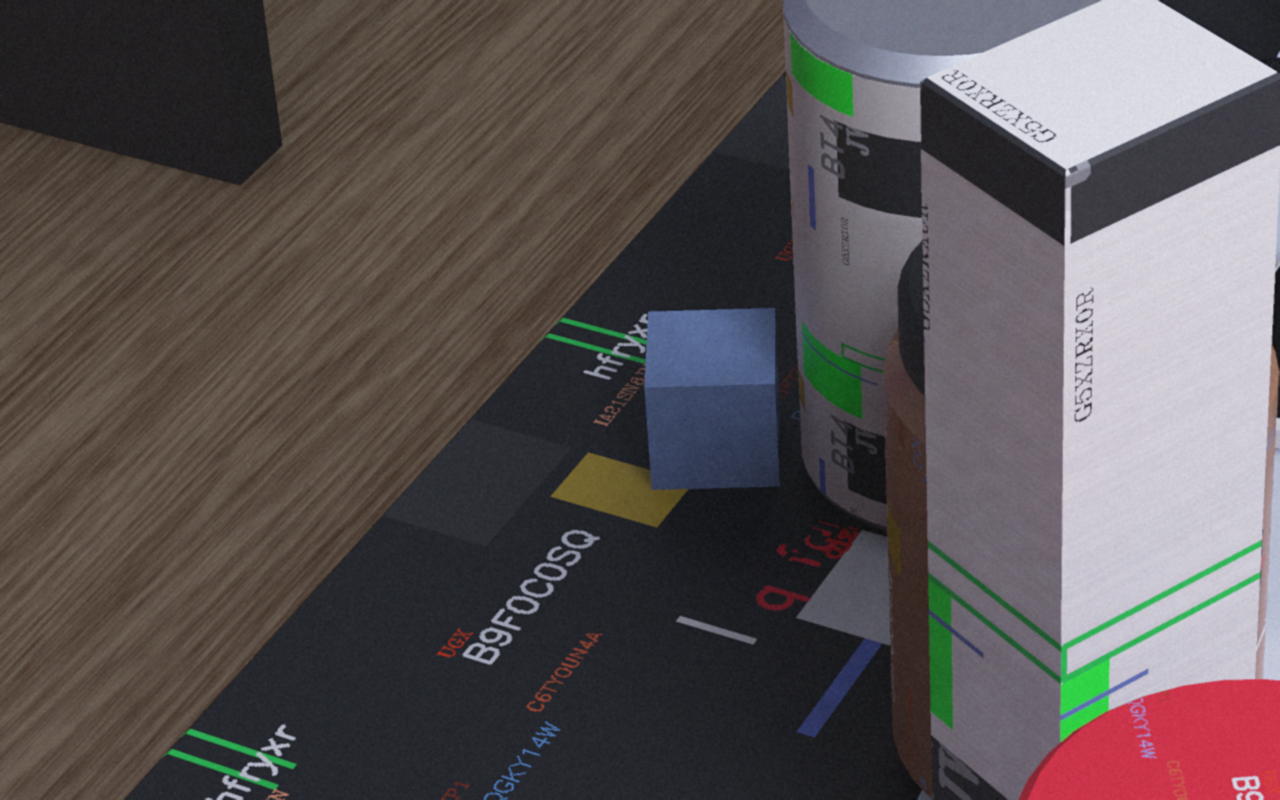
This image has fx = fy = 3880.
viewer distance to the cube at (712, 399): 84 cm
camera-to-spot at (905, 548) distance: 73 cm
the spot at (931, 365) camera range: 63 cm
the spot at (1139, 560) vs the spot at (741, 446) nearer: the spot at (1139, 560)
